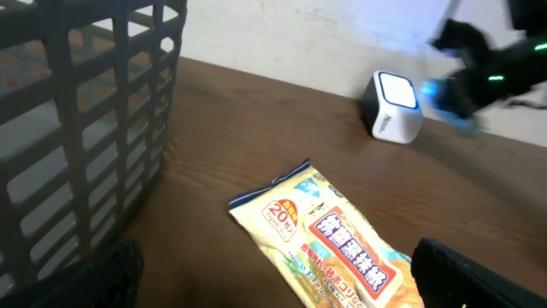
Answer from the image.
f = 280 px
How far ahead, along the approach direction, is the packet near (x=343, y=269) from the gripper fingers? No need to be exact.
11 centimeters
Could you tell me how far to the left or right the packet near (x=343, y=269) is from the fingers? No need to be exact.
6 centimeters right
